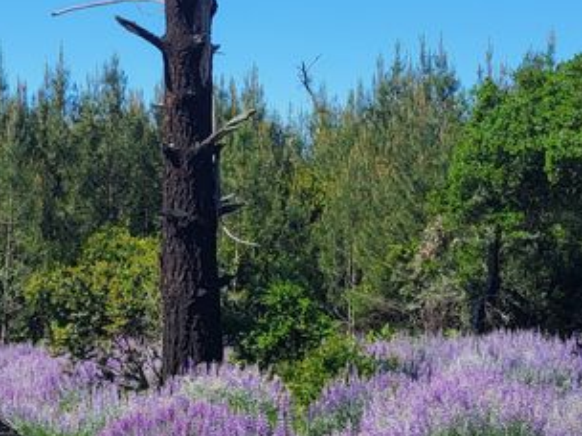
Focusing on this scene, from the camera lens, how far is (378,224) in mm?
20166

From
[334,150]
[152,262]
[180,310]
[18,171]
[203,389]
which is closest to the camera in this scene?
[203,389]

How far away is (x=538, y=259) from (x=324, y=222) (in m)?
4.27

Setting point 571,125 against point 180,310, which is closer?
point 180,310

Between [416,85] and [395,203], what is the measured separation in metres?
23.1

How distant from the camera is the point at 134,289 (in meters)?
16.0

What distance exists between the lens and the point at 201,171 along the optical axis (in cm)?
915

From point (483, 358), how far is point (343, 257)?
11644 millimetres

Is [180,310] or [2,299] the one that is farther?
[2,299]

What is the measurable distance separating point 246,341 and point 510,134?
8.66 meters

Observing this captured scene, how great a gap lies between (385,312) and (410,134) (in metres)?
3.85

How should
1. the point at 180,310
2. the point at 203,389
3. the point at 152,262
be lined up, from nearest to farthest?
the point at 203,389
the point at 180,310
the point at 152,262

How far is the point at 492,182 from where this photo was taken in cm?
1704

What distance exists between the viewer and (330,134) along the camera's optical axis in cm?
3042

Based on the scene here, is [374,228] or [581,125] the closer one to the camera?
[581,125]

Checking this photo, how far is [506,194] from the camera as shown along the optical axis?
57.0 feet

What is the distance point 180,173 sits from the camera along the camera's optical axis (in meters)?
9.06

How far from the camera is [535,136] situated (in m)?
16.8

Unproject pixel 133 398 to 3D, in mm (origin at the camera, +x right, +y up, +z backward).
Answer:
(-997, -1149, -7537)

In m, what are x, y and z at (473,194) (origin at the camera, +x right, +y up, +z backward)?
(2.49, 0.34, -17.37)

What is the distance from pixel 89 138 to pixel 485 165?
23.8 feet

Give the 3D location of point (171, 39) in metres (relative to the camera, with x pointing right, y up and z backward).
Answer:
(-0.92, 1.39, -9.24)

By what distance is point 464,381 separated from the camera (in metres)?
7.19
